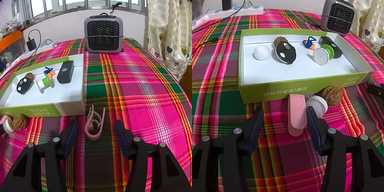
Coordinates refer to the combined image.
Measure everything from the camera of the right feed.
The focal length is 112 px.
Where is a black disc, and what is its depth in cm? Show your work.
Position in the image: (285, 52)
Edges: (276, 44), (294, 60)
Apparent span = sqrt((294 - 276)^2 + (60 - 44)^2) = 24 px
Real span ≈ 4.1 cm
Depth = focal length * real span / apparent span = 112 * 4.1 / 24 = 19.1 cm
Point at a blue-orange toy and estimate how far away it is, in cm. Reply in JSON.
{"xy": [308, 44], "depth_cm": 23.0}
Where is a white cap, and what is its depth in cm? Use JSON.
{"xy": [316, 104], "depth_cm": 12.1}
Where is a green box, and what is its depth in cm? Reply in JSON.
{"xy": [266, 91], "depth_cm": 12.3}
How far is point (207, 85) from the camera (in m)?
0.142
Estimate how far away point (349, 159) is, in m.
0.098
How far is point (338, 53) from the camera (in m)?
0.220
